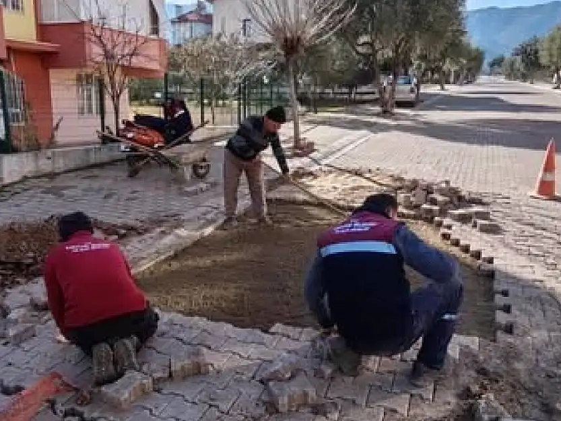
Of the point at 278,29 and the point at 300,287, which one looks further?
the point at 278,29

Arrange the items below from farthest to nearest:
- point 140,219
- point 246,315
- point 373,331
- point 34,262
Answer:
1. point 140,219
2. point 34,262
3. point 246,315
4. point 373,331

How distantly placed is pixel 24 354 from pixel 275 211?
4.73m

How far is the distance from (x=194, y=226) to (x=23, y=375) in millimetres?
3982

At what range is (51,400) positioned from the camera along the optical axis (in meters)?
3.25

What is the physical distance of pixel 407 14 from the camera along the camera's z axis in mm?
24293

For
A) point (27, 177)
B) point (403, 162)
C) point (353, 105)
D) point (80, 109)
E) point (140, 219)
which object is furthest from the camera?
point (353, 105)

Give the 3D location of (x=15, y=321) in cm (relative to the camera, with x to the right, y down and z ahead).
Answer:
(-196, 82, 430)

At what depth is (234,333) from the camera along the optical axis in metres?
4.06

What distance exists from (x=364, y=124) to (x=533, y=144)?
7.32m

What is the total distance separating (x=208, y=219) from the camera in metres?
7.83

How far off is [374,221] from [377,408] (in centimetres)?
101

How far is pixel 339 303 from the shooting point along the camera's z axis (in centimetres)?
322

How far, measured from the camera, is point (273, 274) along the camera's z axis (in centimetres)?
545

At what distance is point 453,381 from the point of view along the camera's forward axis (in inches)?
136

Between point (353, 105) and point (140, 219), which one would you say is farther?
point (353, 105)

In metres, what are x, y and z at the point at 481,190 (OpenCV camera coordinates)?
(3.37, -0.34, 9.90)

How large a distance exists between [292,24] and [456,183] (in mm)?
5705

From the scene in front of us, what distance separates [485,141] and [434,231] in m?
10.5

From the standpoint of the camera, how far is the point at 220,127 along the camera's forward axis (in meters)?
19.6

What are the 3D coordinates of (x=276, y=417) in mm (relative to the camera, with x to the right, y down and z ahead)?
(-22, 1087, 3084)

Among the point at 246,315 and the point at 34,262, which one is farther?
the point at 34,262

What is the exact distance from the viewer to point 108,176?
1101cm
